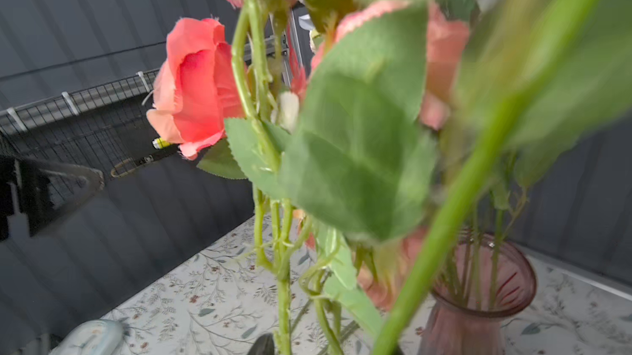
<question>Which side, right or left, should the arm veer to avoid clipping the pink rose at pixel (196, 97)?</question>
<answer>right</answer>
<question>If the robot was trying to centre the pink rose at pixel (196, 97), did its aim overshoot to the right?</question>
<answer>yes</answer>
